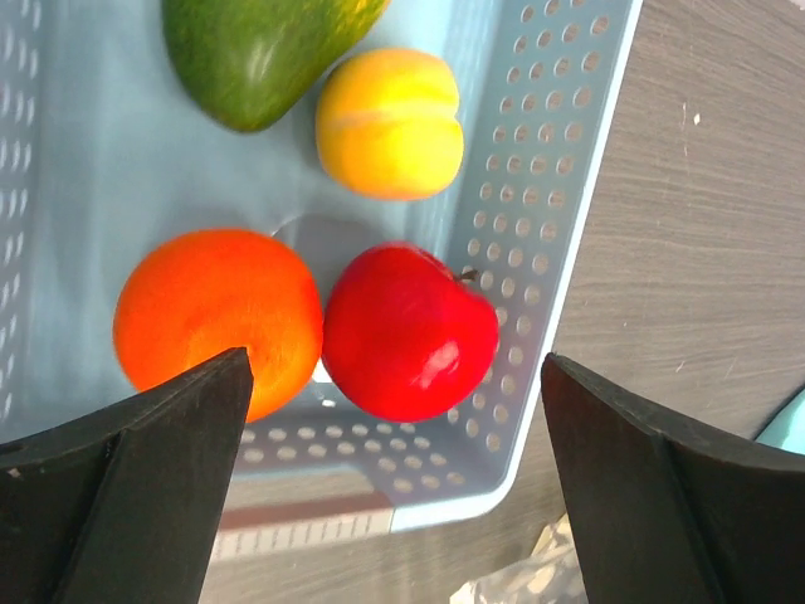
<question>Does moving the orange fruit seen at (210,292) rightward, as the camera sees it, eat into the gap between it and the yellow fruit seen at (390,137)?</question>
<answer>yes</answer>
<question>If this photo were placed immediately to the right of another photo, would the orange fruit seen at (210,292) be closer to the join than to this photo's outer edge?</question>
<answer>yes</answer>
